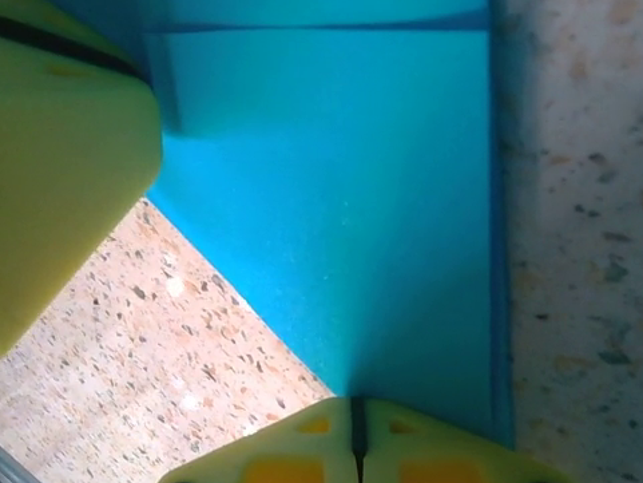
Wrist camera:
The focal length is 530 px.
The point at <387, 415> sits 81 millimetres from the camera.
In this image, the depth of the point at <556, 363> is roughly 66 millimetres.
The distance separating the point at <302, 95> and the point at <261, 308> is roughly 43 millimetres.
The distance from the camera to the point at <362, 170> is 69 millimetres.
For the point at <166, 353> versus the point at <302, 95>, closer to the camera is the point at <302, 95>.
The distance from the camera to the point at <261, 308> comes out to 97 millimetres.
